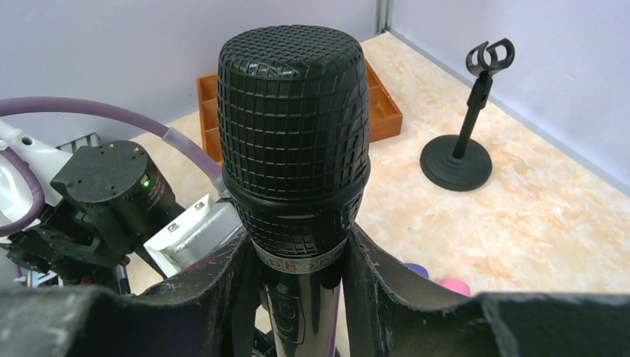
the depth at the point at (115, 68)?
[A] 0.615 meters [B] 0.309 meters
A
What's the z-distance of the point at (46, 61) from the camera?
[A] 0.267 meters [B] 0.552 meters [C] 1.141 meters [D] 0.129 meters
B
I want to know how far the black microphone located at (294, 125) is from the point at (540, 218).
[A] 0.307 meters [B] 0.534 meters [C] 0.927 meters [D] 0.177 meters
B
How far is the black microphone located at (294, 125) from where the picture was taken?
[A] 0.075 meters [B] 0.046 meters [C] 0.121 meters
A
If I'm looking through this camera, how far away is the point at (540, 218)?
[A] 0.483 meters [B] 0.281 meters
A
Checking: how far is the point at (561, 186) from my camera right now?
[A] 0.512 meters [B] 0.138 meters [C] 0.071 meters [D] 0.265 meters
A
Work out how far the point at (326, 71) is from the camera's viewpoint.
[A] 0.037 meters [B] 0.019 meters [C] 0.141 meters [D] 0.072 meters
D
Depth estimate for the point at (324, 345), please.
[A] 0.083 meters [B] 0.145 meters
B
